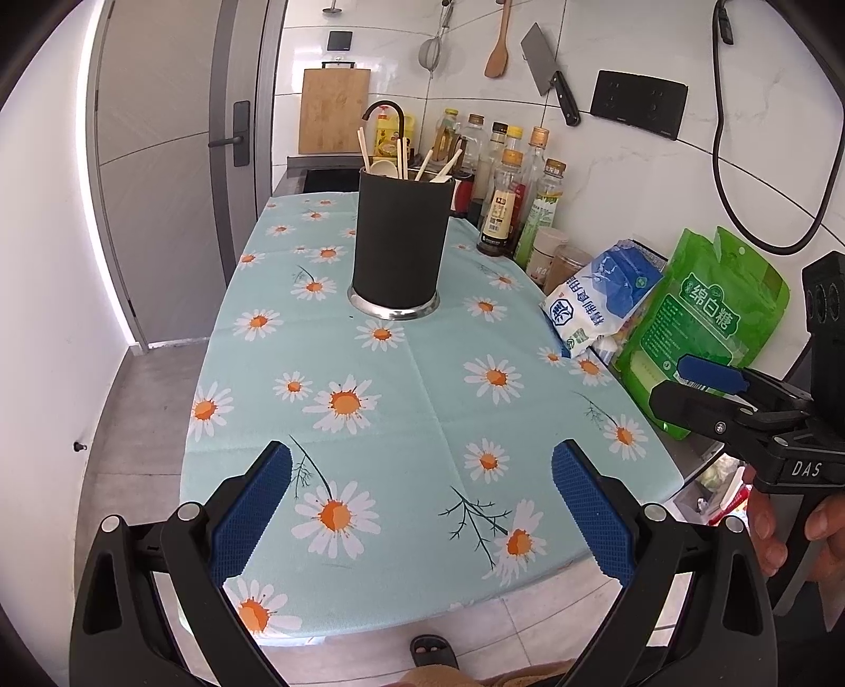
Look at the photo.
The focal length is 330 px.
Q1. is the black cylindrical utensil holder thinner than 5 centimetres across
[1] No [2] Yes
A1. 1

